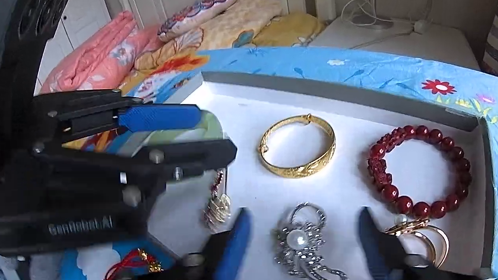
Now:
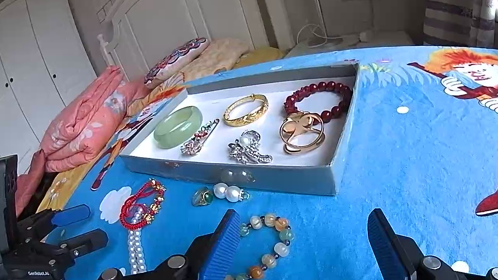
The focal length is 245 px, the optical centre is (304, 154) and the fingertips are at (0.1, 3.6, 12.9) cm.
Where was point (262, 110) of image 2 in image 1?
[327, 157]
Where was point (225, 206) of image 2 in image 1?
out of view
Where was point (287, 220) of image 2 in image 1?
out of view
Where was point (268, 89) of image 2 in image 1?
[334, 111]
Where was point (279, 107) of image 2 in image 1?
[354, 155]
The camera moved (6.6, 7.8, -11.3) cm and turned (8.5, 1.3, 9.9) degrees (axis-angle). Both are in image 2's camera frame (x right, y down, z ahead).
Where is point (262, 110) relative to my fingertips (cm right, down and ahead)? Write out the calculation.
Match in image 1: (327, 157)
Lens distortion: small
Without the rotation = (327, 157) rotated by (-8.5, -1.3, -9.9) degrees = (325, 190)
Shift in y = 190 - 110 = 80 px
Pixels from centre = 190 - 154 = 36 px
Depth = (focal length * move down - pixels from centre * move ahead) / shift = (245 * 7.8 - 36 * (-11.3)) / 80 = (1911 - (-406.8)) / 80 = 2317.8 / 80 = 29.0 cm
Right of the camera ≈ -5.1 cm
Down from the camera ≈ -5.3 cm
From the fingertips = (right, down, depth) - fingertips = (-5.1, -5.3, 29.0) - (0.1, 3.6, 12.9) = (-5.2, -8.9, 16.1) cm
Between the fingers? no
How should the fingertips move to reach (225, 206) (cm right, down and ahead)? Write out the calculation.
Match in image 1: out of view, so can't triangulate
Depth ≈ 19.8 cm
Right of the camera ≈ -6.7 cm
Down from the camera ≈ 4.4 cm
From the fingertips = (right, down, depth) - fingertips = (-6.7, 4.4, 19.8) - (0.1, 3.6, 12.9) = (-6.8, 0.8, 6.9) cm
Between the fingers? no
